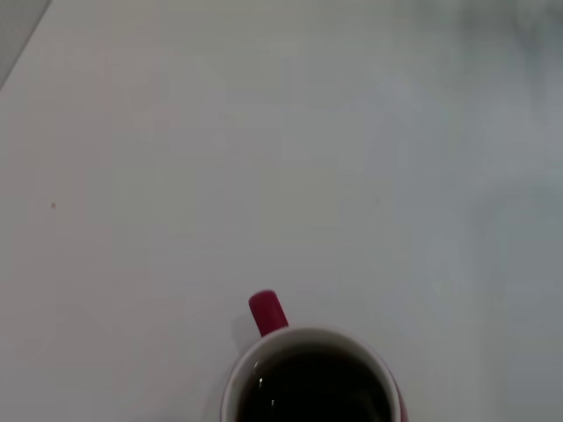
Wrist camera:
less depth (the surface at x=91, y=230 vs the cup at x=310, y=374): the cup at x=310, y=374
the surface at x=510, y=360 ↔ the cup at x=310, y=374 distance: 5 inches
farther item, the surface at x=73, y=64 vs the surface at x=382, y=163: the surface at x=73, y=64
nearest to cam (the surface at x=43, y=16|the surface at x=124, y=304): the surface at x=124, y=304
